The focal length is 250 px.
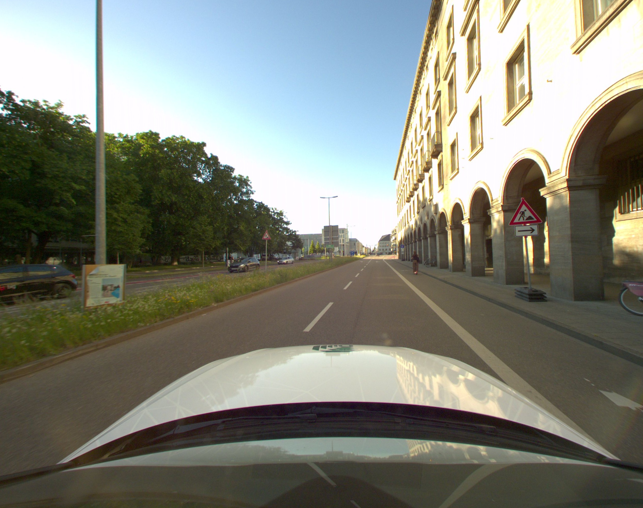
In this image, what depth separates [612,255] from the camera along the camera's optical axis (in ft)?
29.7

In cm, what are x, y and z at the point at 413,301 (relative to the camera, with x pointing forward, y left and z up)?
(779, -292, -148)

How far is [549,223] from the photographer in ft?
23.8

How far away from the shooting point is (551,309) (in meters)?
5.84

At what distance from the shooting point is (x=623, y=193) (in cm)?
852

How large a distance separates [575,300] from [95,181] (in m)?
12.2

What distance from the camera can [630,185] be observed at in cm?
846

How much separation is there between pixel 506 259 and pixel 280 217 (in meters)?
62.6

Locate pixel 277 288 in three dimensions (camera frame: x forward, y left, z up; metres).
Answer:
(10.91, 1.87, -1.46)

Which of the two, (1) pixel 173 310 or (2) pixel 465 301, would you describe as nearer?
(1) pixel 173 310

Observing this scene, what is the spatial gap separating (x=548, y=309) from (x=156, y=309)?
9239mm

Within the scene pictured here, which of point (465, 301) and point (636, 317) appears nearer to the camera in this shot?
point (636, 317)

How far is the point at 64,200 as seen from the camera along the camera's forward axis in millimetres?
21602

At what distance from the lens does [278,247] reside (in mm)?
59305

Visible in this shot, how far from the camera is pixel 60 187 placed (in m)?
18.2

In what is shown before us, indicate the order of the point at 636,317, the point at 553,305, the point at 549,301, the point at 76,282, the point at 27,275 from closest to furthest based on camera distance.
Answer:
the point at 636,317
the point at 553,305
the point at 549,301
the point at 27,275
the point at 76,282

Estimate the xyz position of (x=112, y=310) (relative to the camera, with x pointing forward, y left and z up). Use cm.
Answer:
(508, 411, -109)

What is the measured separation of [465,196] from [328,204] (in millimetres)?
19113

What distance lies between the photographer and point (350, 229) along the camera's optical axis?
6342 cm

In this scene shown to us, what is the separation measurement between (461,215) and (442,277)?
5830 millimetres

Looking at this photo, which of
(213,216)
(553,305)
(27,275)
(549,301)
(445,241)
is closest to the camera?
(553,305)

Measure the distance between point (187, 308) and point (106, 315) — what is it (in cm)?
162

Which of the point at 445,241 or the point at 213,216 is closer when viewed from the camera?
the point at 445,241
